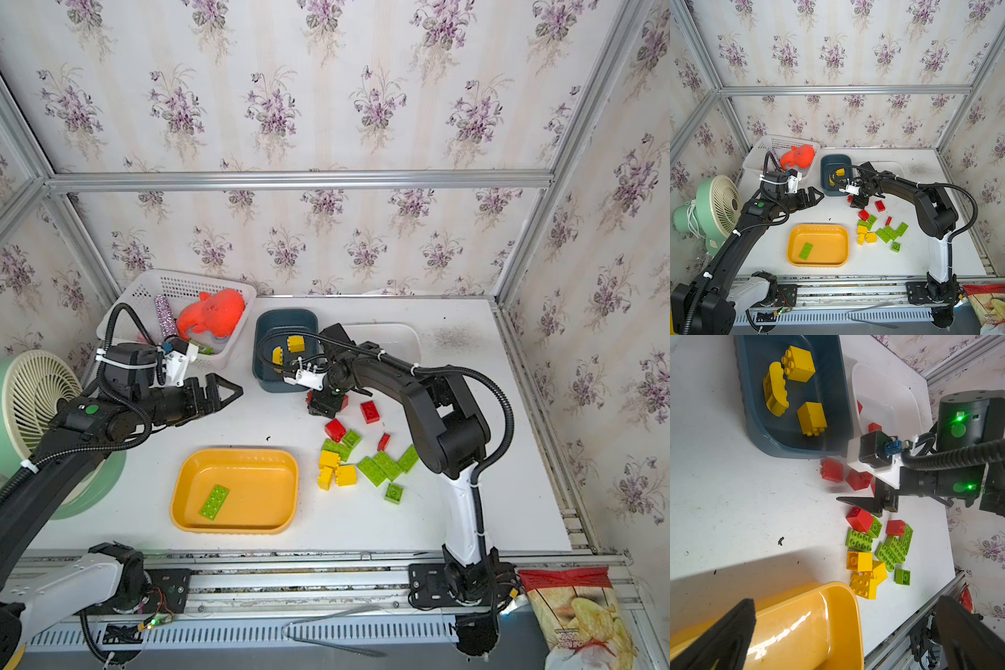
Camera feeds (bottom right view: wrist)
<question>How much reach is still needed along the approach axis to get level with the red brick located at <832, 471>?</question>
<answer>Still 269 millimeters.</answer>
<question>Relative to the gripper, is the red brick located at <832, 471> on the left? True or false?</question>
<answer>True.</answer>
